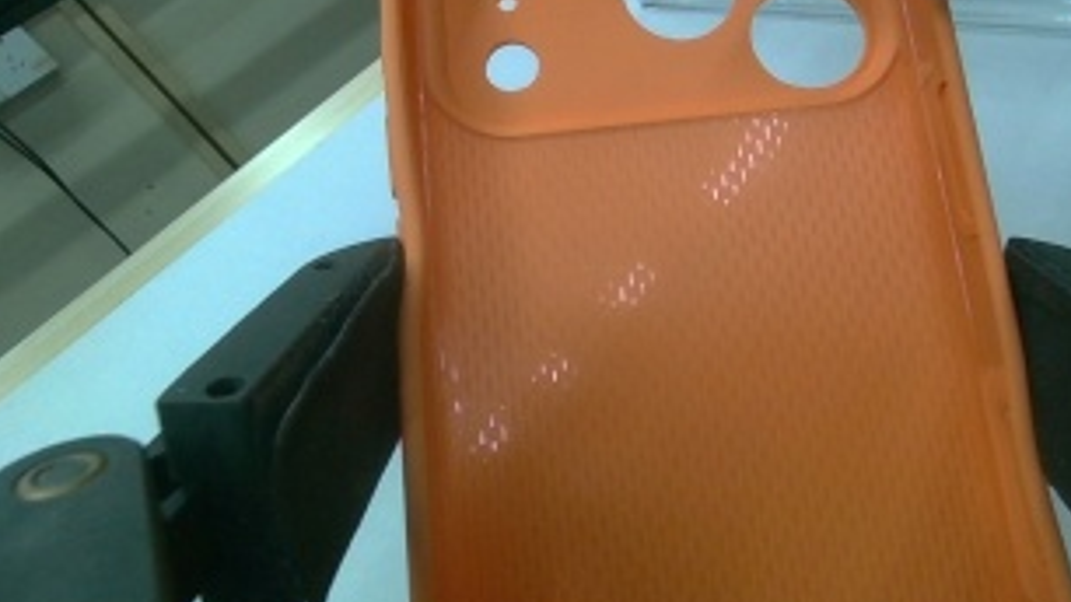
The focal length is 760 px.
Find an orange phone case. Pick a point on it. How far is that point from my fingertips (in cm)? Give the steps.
Where the fingertips would meet: pixel (692, 285), depth ≈ 11.4 cm
Orange phone case: pixel (722, 463), depth ≈ 8.8 cm
Ahead = object depth - fingertip depth = 8.8 - 11.4 = -2.6 cm
Right of the fingertips ≈ 0.1 cm
Down from the fingertips ≈ 1.9 cm
Total distance = sqrt(ahead^2 + right^2 + down^2) = sqrt((-2.6)^2 + 0.1^2 + 1.9^2) = 3.2 cm
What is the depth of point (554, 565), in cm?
8.5
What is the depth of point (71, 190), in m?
1.257
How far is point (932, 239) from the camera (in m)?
0.093
